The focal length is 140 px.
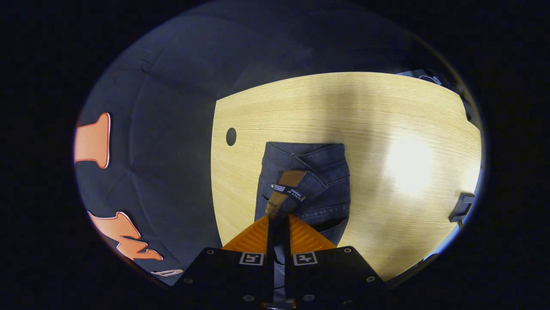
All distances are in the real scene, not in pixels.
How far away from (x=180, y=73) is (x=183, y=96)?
10.0 centimetres

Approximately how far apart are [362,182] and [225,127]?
393 mm

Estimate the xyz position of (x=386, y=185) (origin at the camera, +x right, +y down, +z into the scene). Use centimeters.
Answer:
(16.2, 4.6, 15.1)

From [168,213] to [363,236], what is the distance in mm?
567

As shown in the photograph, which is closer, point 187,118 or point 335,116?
point 335,116

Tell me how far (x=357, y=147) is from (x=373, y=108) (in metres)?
0.075

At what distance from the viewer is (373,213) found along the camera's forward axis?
16.1cm

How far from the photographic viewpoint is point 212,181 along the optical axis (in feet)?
1.572

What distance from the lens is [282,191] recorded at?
143mm

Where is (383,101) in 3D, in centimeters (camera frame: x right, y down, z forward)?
(16.1, -9.5, 14.2)

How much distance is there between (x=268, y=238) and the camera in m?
0.091

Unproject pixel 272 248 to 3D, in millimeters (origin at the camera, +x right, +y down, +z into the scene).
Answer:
(-2, 74, 80)

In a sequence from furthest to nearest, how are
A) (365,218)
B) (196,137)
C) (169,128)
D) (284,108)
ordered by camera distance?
(196,137)
(169,128)
(284,108)
(365,218)

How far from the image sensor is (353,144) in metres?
0.183

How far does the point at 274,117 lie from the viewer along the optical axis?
0.902ft

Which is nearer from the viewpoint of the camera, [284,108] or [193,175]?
[284,108]

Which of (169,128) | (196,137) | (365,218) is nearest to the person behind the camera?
(365,218)

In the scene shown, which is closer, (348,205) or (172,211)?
(348,205)

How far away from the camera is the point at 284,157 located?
252 mm

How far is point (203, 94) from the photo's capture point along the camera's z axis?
0.394 metres

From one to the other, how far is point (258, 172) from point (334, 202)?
0.186 m

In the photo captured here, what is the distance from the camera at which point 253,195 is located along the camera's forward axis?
0.328 metres

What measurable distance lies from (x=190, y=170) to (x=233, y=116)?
0.259m
